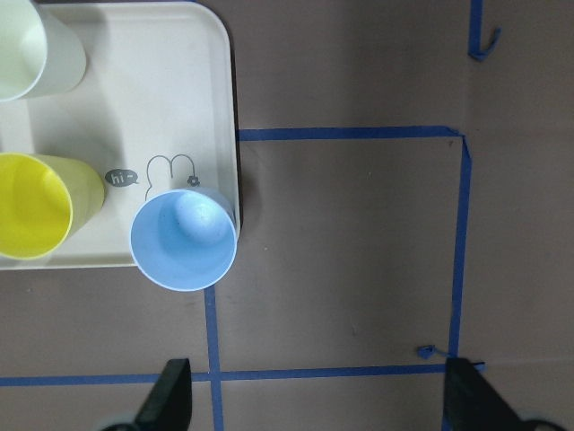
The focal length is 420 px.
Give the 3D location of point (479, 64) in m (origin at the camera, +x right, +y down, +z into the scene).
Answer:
(0.165, -0.133, 0.360)

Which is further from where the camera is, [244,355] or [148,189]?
[244,355]

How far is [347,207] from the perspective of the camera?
1.262ft

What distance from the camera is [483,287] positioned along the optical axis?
40.7 centimetres

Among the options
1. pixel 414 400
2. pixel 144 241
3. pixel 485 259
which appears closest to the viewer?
pixel 144 241

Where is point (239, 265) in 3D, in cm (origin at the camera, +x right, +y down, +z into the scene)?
(-4.7, 4.5, 39.4)

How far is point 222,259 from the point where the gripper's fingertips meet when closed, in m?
0.182

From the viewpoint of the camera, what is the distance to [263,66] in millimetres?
354

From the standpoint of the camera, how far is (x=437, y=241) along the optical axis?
1.295 feet

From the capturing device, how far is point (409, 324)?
41.3 cm

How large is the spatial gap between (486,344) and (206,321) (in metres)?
0.282

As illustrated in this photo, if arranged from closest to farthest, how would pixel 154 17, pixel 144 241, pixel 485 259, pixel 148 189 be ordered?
pixel 144 241, pixel 154 17, pixel 148 189, pixel 485 259

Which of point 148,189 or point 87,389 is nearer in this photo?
point 148,189

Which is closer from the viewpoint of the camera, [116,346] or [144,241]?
[144,241]

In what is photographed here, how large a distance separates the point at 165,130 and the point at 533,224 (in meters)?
0.350

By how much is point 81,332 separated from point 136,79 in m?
0.245

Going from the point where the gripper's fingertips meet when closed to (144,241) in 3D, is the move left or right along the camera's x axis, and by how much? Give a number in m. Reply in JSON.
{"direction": "left", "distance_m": 0.122}

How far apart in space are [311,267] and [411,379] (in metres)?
0.161

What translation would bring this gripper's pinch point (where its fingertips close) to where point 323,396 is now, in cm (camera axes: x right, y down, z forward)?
(2.3, 12.7, 26.7)

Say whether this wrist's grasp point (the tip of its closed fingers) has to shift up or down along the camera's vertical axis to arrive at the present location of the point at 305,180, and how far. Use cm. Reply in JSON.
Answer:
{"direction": "up", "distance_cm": 9.0}

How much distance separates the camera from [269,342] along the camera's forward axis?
412 mm

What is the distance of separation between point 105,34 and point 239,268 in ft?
0.757

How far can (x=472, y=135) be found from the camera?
37.3cm

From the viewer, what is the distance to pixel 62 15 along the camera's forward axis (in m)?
0.334

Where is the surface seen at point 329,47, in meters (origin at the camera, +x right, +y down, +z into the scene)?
(0.034, -0.144, 0.353)

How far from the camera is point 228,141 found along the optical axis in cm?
36.5

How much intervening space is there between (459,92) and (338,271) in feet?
0.635
